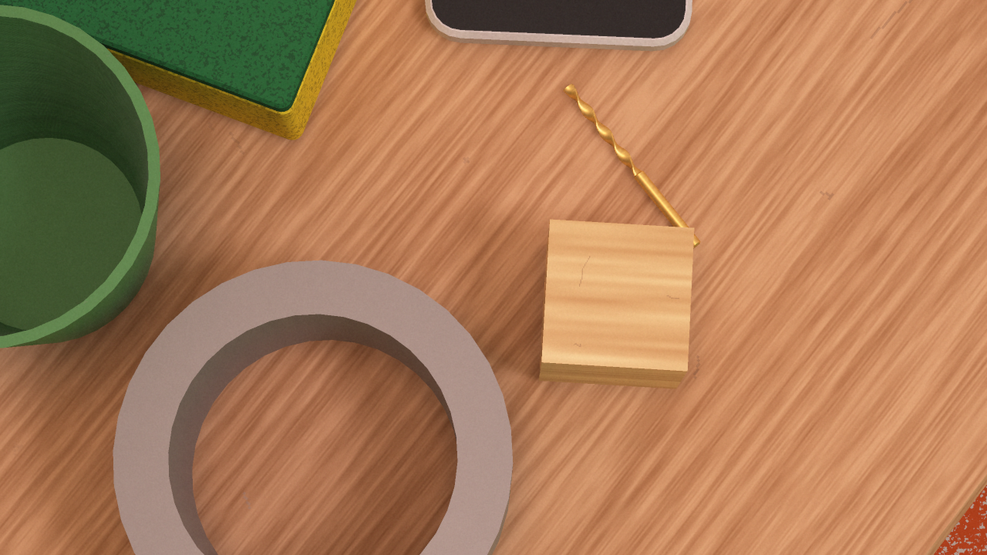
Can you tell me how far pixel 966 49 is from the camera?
0.667 metres

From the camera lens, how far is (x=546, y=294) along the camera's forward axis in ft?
2.017

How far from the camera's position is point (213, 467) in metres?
0.646

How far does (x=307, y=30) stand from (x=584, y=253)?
98 millimetres

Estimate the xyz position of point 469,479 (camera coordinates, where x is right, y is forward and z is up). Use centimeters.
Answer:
(-0.6, 59.8, -5.3)

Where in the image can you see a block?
(616, 304)

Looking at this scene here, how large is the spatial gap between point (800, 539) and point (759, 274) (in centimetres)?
7.6

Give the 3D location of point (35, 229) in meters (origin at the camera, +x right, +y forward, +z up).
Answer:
(-0.131, 0.654, 0.014)

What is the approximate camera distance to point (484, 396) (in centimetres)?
60.1

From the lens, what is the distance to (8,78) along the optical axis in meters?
0.619

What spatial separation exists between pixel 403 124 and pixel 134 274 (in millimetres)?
104

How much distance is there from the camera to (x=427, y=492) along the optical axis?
0.645 meters

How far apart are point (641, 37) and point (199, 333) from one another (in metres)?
0.157

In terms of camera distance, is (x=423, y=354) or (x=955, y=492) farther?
(x=955, y=492)

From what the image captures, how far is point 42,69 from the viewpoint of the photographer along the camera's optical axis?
0.612 metres

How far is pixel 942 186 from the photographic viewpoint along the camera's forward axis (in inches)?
25.98

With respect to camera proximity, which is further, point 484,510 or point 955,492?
point 955,492

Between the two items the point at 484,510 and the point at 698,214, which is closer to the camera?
the point at 484,510
